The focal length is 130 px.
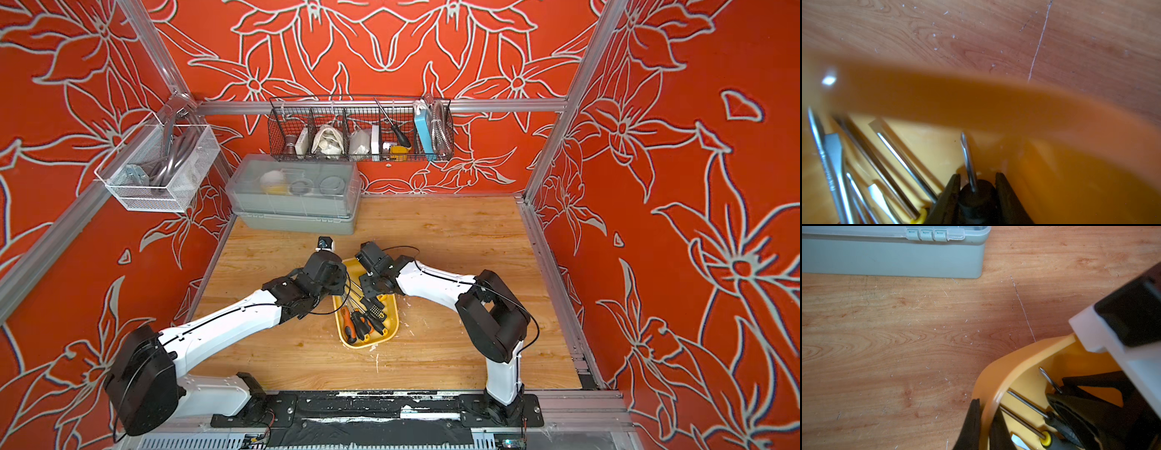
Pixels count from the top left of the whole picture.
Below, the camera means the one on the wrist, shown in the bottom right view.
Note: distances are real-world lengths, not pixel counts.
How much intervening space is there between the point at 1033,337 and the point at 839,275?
1.459ft

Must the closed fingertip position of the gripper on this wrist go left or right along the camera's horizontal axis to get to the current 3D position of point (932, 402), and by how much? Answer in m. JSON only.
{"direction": "left", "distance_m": 0.082}

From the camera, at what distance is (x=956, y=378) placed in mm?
221

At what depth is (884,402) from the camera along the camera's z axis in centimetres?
20.4

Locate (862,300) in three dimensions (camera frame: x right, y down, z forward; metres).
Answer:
(-0.253, -0.070, 0.265)

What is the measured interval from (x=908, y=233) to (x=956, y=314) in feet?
0.45

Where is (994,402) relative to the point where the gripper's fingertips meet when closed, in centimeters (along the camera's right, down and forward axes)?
(0.6, -1.4, -2.2)

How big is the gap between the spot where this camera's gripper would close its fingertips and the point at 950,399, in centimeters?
13.6

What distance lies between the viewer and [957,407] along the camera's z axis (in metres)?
0.21

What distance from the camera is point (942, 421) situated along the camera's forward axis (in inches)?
7.81

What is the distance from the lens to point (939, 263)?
0.801 feet

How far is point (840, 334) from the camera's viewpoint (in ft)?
0.78

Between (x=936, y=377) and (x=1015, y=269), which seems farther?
(x=1015, y=269)

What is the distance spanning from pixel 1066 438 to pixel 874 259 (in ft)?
1.34

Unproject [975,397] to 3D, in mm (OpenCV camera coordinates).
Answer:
(-6, 48, 104)

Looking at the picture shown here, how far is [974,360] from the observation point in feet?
0.76

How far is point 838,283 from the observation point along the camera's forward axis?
27.7cm

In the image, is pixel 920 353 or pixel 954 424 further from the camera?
pixel 920 353

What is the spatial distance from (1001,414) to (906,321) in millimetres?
251

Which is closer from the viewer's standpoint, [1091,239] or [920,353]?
[920,353]

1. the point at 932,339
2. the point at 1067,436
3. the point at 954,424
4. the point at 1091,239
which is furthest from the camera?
the point at 1091,239

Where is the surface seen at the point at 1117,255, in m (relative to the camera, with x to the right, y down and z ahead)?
(0.368, -0.203, 0.342)

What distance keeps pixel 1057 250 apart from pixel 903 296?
0.40m

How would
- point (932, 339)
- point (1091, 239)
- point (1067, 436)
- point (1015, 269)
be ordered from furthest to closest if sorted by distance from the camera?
point (1091, 239)
point (1015, 269)
point (932, 339)
point (1067, 436)

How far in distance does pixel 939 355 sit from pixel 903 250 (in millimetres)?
181

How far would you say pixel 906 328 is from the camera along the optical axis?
24.8cm

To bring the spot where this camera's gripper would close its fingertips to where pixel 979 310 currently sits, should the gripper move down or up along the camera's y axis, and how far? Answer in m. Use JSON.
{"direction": "up", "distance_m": 0.099}
